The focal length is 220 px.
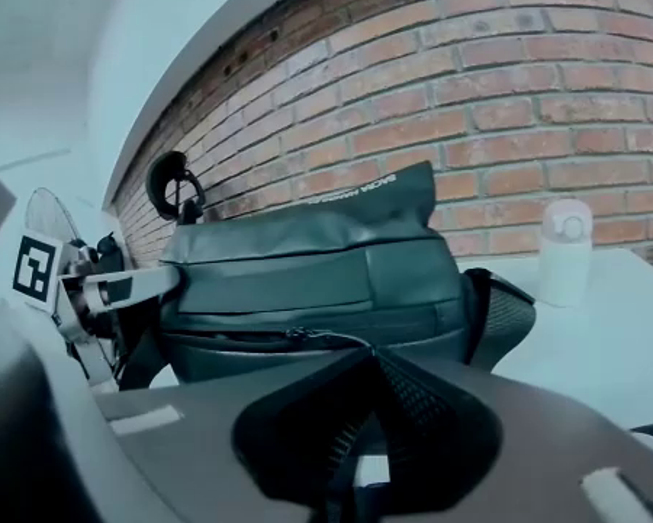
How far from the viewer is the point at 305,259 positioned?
15.5 cm

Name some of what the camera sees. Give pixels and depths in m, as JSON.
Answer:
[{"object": "zip", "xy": [296, 334], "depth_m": 0.145}]

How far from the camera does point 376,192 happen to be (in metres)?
0.158

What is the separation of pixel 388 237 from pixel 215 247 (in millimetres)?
163

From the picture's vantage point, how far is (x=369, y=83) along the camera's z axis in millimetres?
341

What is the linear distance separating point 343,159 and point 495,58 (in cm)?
35.1

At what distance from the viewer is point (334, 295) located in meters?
0.137

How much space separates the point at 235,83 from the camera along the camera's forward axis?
0.510 metres

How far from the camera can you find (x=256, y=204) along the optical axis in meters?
0.632

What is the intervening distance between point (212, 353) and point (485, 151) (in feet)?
1.528

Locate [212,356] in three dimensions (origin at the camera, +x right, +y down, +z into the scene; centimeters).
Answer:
(-10.1, 8.2, 18.4)

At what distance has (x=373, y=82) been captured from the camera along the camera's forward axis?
0.336 meters

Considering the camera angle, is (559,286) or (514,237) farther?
(514,237)

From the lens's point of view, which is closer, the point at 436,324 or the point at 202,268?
the point at 436,324

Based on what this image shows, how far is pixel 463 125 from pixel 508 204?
165 millimetres

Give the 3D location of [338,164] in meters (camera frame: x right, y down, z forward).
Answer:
(0.021, -0.207, 0.447)

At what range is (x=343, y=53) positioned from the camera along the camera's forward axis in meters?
0.339

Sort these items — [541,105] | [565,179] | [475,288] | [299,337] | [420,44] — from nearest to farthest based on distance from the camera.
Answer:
[475,288] < [299,337] < [541,105] < [565,179] < [420,44]
